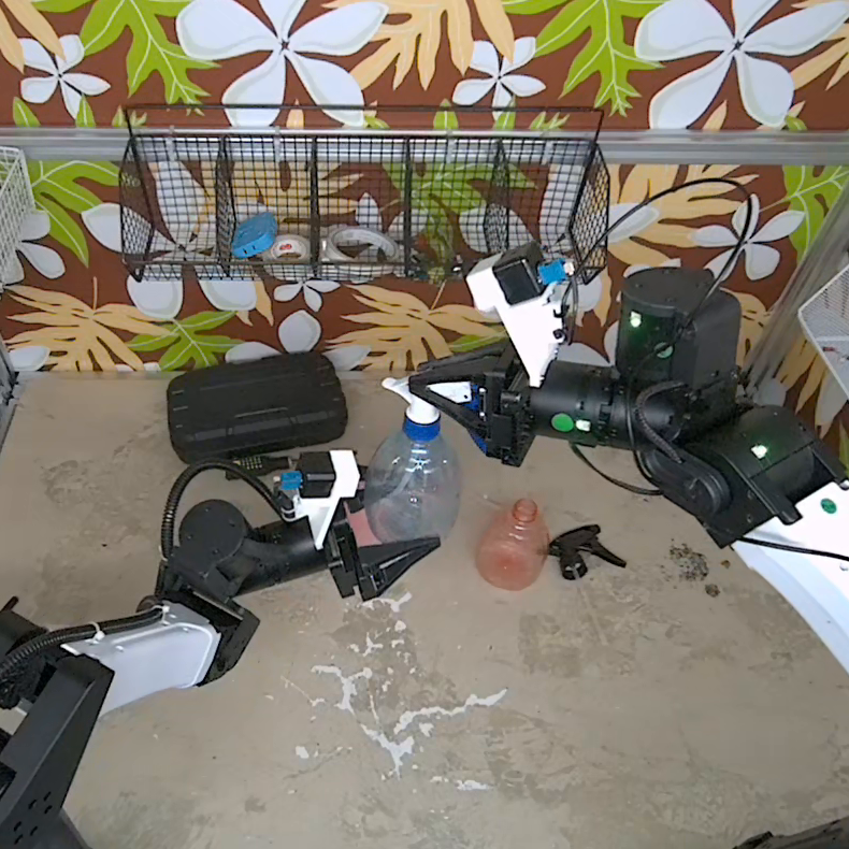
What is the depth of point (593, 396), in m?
0.544
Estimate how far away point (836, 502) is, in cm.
46.3
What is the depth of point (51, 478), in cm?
111.4
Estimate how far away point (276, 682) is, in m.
0.924
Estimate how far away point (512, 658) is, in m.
0.942
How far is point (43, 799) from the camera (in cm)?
47.5
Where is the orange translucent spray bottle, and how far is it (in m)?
(512, 547), 1.021 m
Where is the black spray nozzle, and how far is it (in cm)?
(574, 546), 102.8 cm
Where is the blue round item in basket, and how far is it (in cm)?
(254, 235), 95.9 cm
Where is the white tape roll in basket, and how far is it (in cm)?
(349, 243), 99.6 cm
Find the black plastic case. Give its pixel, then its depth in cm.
(262, 408), 110.7 cm
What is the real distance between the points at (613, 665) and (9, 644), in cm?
70.6
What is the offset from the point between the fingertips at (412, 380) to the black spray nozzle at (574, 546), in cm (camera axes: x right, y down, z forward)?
24.9, 17.8, 40.1
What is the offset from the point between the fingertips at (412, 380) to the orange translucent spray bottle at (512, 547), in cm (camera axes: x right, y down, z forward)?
16.6, 17.9, 39.4
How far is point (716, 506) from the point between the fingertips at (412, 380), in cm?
24.5
